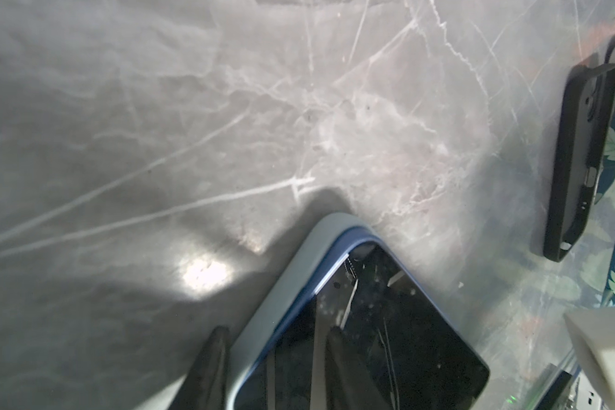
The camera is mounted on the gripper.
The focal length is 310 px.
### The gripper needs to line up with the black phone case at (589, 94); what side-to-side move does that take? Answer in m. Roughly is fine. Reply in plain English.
The lateral move that lines the hand up with the black phone case at (589, 94) is 0.24 meters to the right.

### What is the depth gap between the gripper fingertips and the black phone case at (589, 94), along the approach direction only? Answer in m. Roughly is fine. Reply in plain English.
Ignoring sideways offset, the black phone case at (589, 94) is ahead of the fingertips along the tool axis by 0.17 meters.

